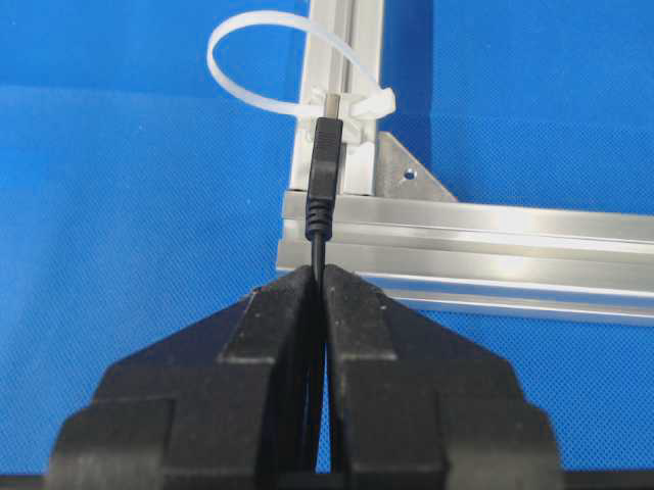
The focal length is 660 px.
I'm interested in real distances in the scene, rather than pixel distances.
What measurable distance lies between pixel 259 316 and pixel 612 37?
254mm

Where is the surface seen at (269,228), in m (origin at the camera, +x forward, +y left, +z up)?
(0.253, 0.020, 0.010)

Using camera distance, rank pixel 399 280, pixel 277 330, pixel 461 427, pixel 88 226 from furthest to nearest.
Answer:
pixel 88 226
pixel 399 280
pixel 277 330
pixel 461 427

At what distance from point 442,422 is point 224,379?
2.5 cm

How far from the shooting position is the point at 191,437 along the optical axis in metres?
0.068

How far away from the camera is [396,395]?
0.076 meters

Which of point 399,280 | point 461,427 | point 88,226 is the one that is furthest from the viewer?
point 88,226

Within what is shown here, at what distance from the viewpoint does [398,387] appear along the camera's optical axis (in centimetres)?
7.7

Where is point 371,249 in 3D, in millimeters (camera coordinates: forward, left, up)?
(217, -16, 2)

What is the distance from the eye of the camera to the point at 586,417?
0.220m

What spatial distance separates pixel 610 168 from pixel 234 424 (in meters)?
0.234

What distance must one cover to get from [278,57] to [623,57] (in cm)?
14.9

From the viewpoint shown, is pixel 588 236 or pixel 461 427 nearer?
pixel 461 427

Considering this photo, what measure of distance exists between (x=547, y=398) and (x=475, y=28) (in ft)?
0.542

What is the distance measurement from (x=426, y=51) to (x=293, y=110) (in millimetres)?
88

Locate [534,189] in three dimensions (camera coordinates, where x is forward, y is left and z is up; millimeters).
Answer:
(259, -83, 25)

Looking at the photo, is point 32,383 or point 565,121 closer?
point 32,383

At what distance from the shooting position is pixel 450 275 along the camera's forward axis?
0.693ft

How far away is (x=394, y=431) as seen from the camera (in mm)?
70

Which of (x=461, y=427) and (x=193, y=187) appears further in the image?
(x=193, y=187)

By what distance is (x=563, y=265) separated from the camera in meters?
0.214

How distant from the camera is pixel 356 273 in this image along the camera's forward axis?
0.698ft

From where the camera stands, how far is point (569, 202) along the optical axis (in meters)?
0.256
